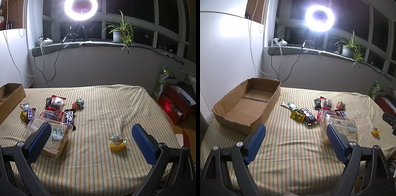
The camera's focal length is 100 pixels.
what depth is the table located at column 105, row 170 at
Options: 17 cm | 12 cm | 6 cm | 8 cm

17 cm

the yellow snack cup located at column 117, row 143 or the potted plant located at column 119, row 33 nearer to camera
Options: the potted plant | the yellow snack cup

the yellow snack cup

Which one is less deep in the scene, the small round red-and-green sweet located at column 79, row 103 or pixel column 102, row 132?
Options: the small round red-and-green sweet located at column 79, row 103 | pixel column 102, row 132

pixel column 102, row 132

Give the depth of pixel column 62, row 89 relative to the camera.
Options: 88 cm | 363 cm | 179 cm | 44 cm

44 cm

